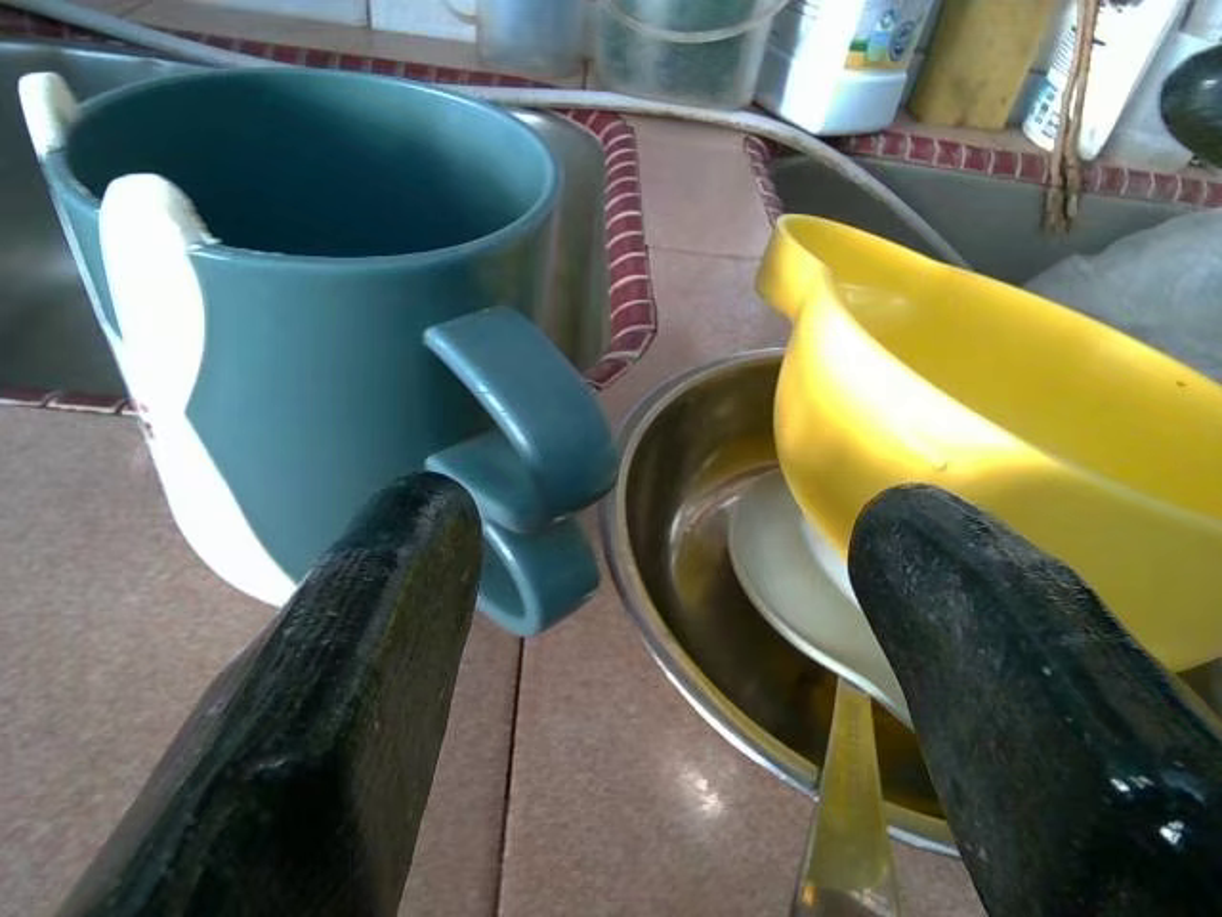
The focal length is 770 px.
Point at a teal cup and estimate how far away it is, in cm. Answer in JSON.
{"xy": [363, 352], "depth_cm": 10.9}
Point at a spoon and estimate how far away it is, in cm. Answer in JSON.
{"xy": [846, 877], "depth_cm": 11.1}
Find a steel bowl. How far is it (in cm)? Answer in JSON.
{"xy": [697, 438], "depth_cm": 20.5}
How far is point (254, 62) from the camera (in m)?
0.434
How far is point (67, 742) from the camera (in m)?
0.143
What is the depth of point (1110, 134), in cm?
50.9
